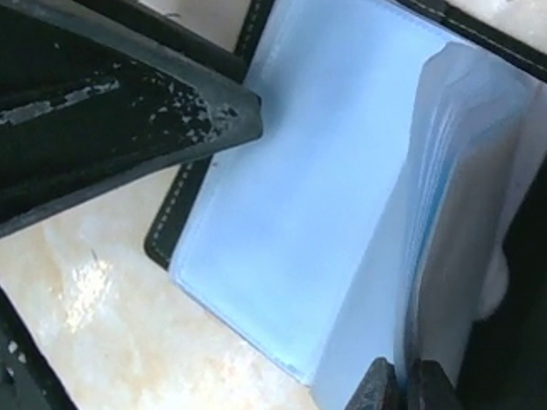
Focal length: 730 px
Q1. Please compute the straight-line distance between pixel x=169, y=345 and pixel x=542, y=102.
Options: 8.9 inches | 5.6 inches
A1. 5.6 inches

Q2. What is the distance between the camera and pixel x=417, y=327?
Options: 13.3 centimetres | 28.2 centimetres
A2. 13.3 centimetres

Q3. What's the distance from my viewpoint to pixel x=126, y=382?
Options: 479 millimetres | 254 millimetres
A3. 254 millimetres

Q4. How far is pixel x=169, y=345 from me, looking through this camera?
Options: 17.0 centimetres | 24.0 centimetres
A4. 24.0 centimetres

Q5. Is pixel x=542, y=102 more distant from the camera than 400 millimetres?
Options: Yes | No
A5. No

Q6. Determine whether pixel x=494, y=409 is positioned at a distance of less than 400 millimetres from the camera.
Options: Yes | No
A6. Yes

